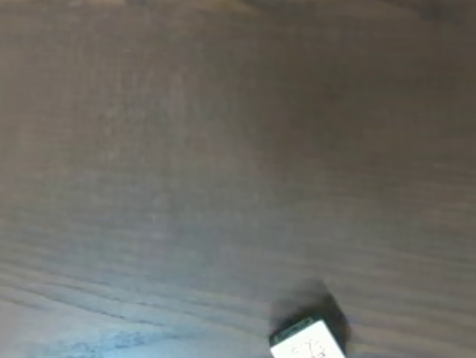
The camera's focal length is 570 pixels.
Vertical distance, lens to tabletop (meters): 0.32
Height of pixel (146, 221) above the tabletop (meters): 0.00
